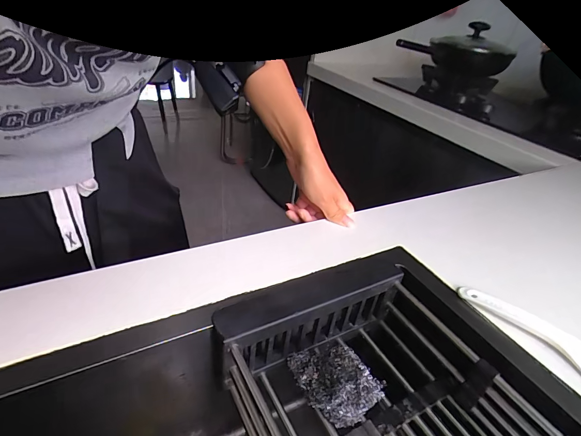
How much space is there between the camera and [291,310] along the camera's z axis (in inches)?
12.42

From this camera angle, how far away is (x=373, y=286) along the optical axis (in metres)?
0.363

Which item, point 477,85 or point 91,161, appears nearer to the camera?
point 91,161

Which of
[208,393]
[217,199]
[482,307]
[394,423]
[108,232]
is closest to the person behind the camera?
[394,423]

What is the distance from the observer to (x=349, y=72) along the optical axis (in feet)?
5.567

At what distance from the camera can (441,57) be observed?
1284 mm

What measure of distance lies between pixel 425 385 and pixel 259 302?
19.5 centimetres

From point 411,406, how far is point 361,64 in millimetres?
1624

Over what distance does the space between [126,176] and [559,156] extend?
91.4 centimetres

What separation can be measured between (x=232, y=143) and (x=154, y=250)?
6.652 ft

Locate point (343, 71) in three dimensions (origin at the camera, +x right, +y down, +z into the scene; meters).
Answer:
(0.266, -0.740, 1.726)

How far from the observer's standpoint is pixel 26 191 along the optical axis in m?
0.312

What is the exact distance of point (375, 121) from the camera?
134.1 centimetres

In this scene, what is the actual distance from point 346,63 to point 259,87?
146.0cm

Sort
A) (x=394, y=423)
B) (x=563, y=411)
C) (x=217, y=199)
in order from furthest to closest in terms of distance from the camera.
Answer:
1. (x=217, y=199)
2. (x=394, y=423)
3. (x=563, y=411)

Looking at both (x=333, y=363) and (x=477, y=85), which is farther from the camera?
(x=477, y=85)

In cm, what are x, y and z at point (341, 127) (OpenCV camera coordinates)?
(21.0, -37.1, 140.3)

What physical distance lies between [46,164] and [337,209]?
0.319 meters

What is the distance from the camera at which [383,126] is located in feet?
4.357

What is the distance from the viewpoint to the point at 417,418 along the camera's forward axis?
0.328 meters

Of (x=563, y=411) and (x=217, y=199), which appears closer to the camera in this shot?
(x=563, y=411)

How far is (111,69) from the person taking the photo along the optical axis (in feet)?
0.804

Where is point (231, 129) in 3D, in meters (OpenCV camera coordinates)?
(-0.409, -0.608, 2.369)
